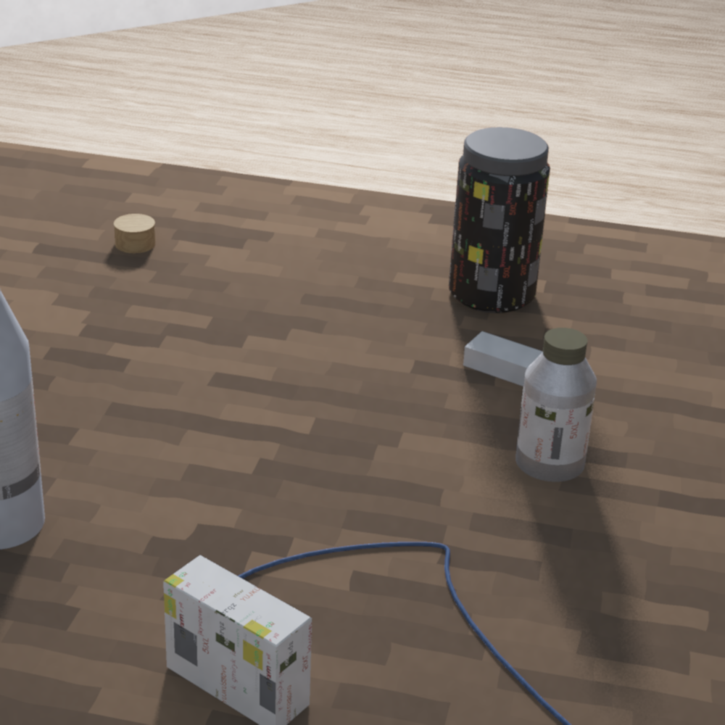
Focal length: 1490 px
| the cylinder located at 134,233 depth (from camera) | 133.8 centimeters. |
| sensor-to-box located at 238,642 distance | 83.9 centimeters. |
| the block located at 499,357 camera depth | 118.4 centimeters. |
